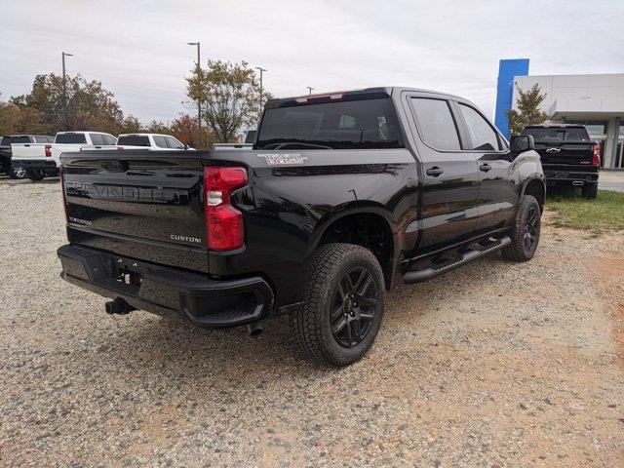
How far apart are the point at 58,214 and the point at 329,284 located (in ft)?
30.2

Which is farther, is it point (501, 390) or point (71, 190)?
point (71, 190)

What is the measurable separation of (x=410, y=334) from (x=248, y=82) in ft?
84.2

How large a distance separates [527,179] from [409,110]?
2508 millimetres

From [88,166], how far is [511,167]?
4163 mm

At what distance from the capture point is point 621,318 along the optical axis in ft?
13.5

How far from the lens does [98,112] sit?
4341 centimetres

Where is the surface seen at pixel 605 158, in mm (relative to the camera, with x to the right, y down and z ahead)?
(19899, -5115, 33156)

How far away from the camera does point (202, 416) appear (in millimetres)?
2746

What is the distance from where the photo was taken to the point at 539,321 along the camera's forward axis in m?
4.07

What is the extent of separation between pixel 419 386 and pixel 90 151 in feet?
8.39

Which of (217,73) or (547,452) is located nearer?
(547,452)

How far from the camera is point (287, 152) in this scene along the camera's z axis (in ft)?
9.32

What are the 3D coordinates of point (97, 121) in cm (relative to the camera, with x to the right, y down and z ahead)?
(-1617, -851, 3700)

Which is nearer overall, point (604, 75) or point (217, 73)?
point (217, 73)

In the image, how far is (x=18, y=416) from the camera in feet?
8.98

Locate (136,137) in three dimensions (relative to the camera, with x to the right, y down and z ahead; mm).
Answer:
(-6152, -3376, 17219)

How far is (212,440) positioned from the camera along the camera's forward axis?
253 centimetres

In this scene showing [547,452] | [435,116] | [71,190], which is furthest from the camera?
[435,116]

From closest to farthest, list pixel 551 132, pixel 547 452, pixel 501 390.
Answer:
pixel 547 452
pixel 501 390
pixel 551 132

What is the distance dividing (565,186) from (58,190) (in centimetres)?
1421

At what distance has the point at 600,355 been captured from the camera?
11.2 ft

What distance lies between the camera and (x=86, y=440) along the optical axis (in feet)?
8.31
